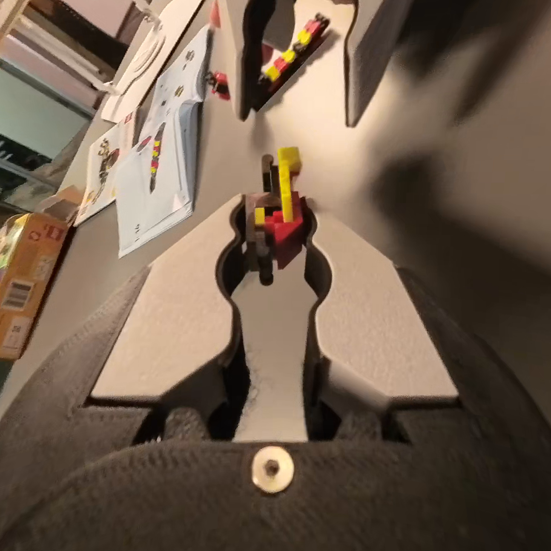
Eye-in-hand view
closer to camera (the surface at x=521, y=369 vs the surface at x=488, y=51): The surface at x=521, y=369
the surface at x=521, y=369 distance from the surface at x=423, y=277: 4.2 centimeters
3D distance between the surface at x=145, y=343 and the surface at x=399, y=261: 10.5 centimeters
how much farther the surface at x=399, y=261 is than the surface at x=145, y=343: 6.6 centimeters
